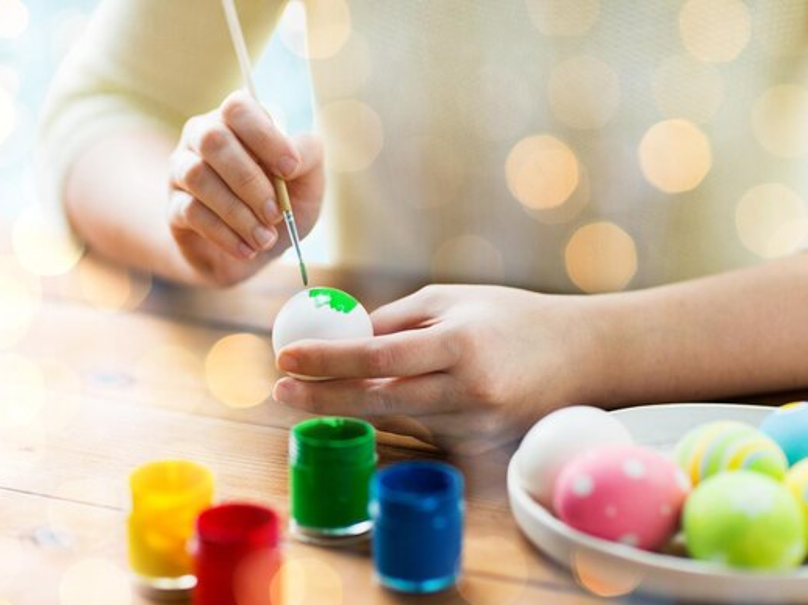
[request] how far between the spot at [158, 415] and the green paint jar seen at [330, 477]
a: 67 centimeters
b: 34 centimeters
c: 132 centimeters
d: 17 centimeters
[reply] d
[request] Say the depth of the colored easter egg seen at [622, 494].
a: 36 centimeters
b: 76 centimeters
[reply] b
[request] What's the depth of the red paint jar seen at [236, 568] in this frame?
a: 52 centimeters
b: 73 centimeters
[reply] b
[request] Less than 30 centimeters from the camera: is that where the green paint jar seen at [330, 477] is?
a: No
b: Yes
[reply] a
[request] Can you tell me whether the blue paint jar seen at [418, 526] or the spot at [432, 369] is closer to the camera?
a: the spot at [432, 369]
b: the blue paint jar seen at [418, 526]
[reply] b
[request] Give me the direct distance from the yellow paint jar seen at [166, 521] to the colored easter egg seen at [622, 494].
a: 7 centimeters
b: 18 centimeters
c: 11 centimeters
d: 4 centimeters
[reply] b
